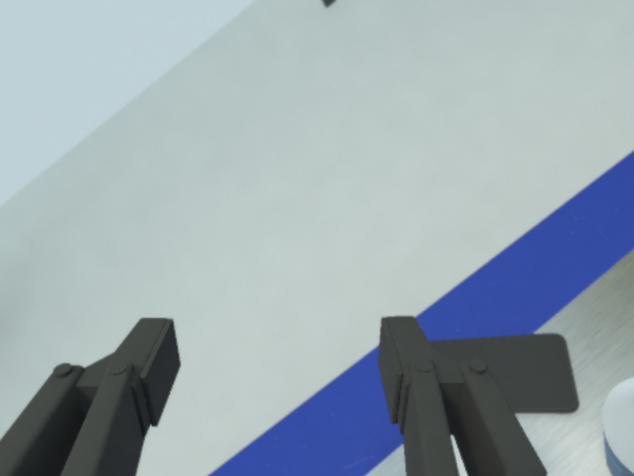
* **the phone at pixel (523,368) depth estimate:** 0.38 m.
* **measured depth of the point at (277,113):** 2.48 m.
* **the point at (558,439) range from camera:** 0.35 m.
* **farther target (the point at (255,113), the point at (564,47)):** The point at (255,113).
* **excess range of the point at (527,126) relative to the point at (542,347):** 1.12 m.
